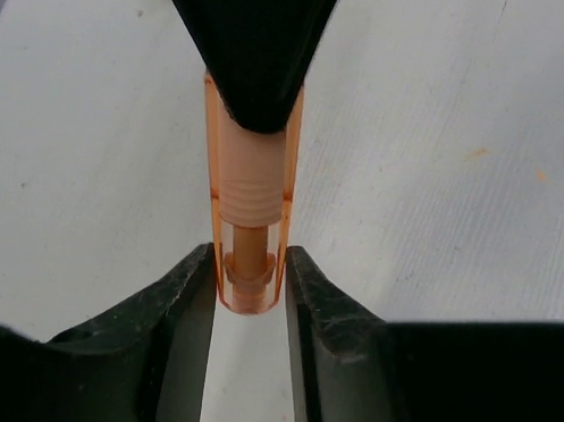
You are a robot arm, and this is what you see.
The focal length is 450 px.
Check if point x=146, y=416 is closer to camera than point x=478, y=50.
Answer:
Yes
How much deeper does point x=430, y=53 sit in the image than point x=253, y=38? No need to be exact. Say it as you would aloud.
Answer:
Twenty-one centimetres
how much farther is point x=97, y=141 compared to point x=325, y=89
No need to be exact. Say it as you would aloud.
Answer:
Seven centimetres
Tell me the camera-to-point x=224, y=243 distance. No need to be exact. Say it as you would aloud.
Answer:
Fourteen centimetres
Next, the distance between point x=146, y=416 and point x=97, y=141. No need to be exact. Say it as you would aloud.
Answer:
Thirty-nine centimetres
